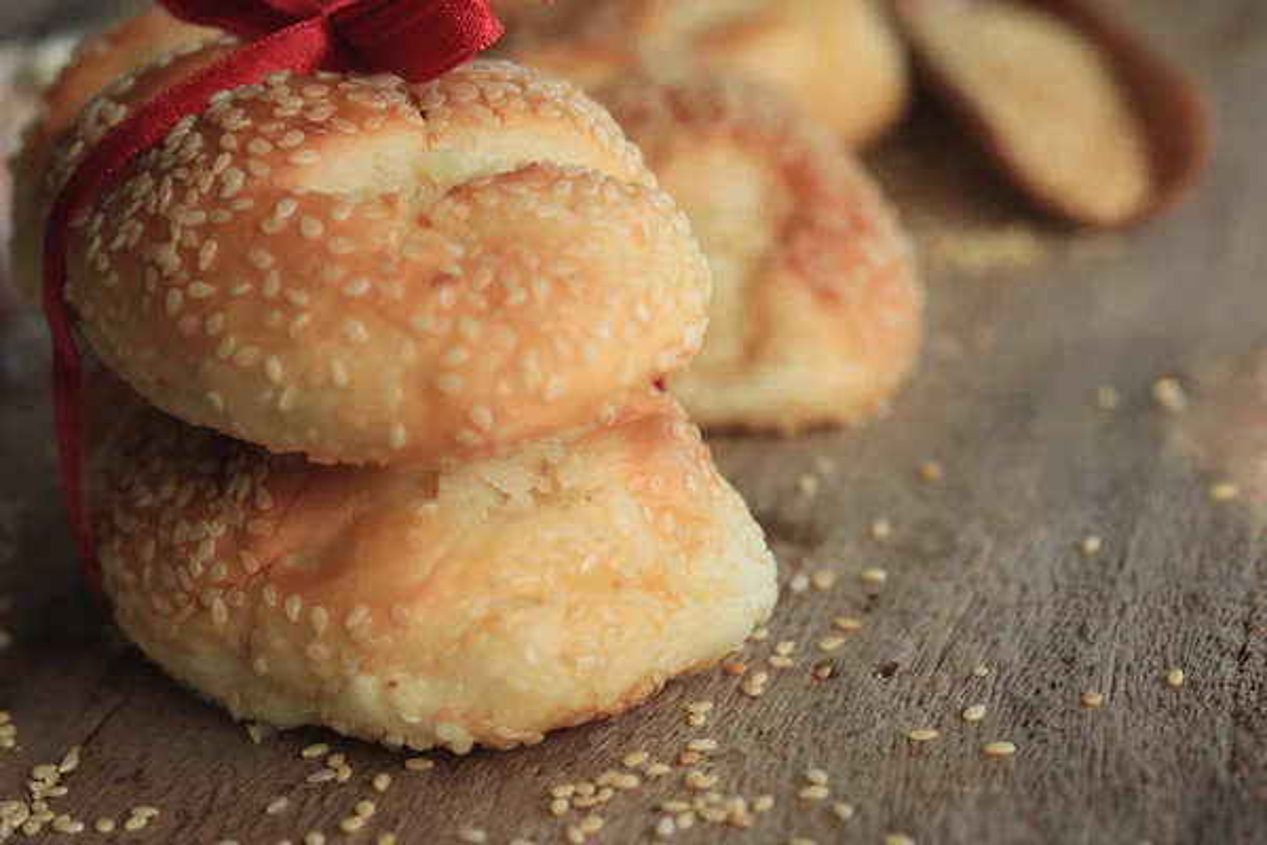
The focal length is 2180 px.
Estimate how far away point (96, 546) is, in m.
0.291
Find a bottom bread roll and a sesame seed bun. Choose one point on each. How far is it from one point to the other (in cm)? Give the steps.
Bottom bread roll: pixel (421, 573), depth ≈ 25.9 cm
Sesame seed bun: pixel (381, 260), depth ≈ 24.7 cm
Gap in the image plane ≈ 3.6 cm
Depth gap = 25.9 - 24.7 = 1.2 cm
Straight-line distance = √(gap in the image plane² + depth gap²) = √(3.6² + 1.2²) = 3.8 cm
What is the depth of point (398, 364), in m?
0.243
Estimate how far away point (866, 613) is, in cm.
29.5
